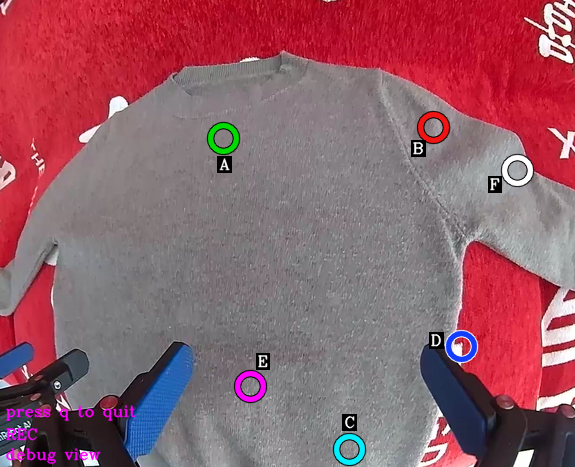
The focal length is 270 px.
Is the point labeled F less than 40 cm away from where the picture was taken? yes
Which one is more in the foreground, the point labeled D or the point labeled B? the point labeled D
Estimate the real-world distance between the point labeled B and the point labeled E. roughly 26.0 cm
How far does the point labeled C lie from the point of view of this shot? roughly 14.3 cm
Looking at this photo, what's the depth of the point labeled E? roughly 16.2 cm
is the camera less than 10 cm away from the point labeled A no
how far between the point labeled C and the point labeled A roughly 27.4 cm
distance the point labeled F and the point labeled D roughly 17.6 cm
